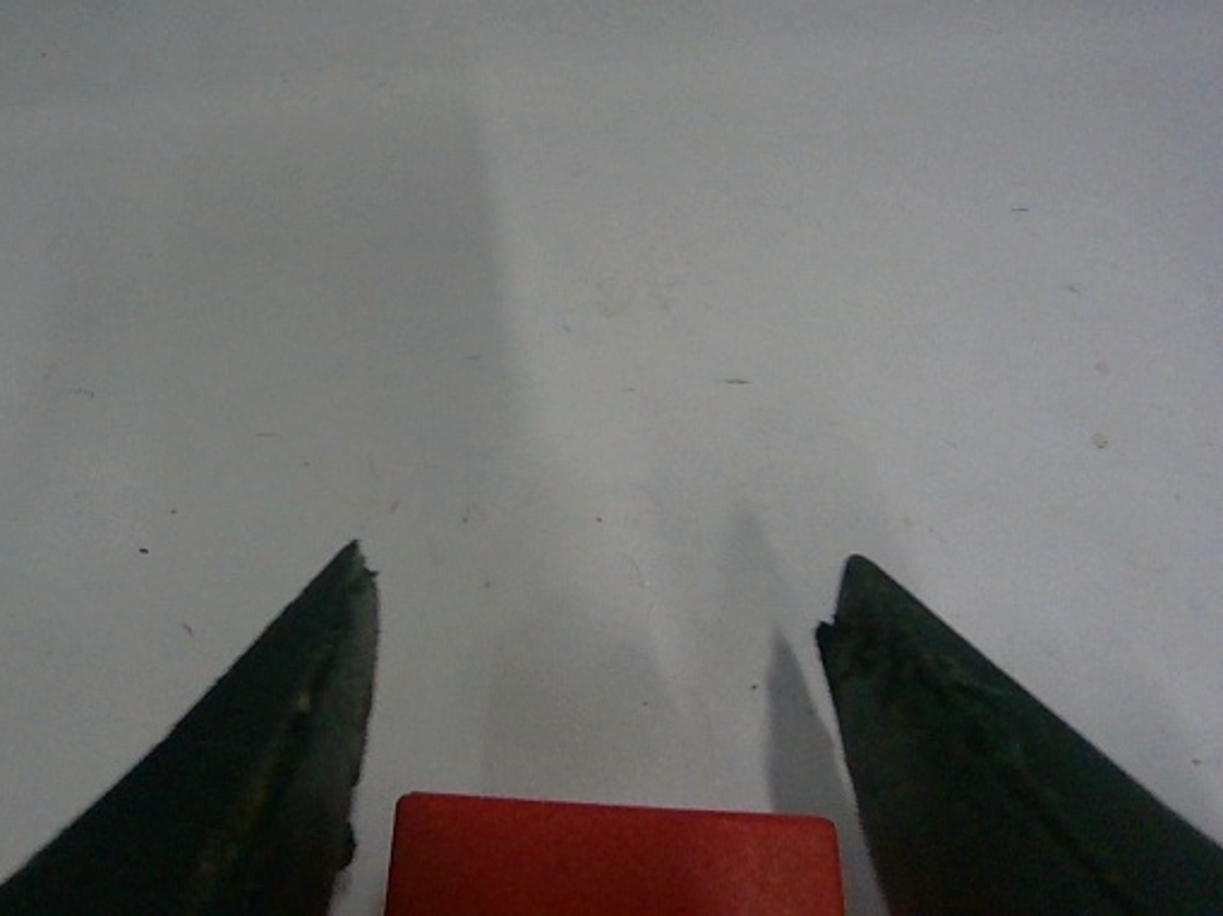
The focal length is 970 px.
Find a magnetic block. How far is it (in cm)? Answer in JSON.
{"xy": [612, 857], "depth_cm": 8.0}
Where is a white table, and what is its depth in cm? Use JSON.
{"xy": [497, 248], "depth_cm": 15.4}
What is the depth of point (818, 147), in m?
0.17
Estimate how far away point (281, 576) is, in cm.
12.3
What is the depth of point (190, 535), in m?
0.13
